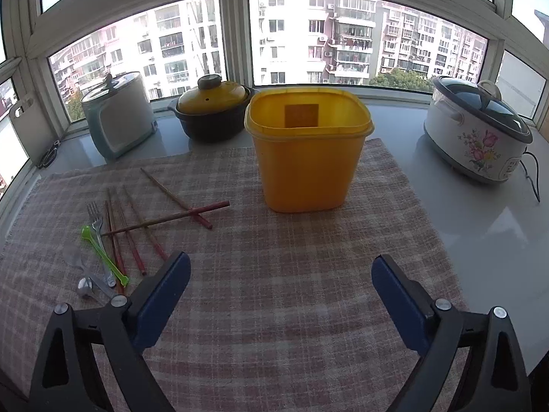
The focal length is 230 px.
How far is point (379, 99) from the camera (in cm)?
61.5
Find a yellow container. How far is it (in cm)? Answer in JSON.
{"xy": [306, 151], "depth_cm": 24.0}
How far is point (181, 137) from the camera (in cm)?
48.4
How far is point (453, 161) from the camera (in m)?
0.375
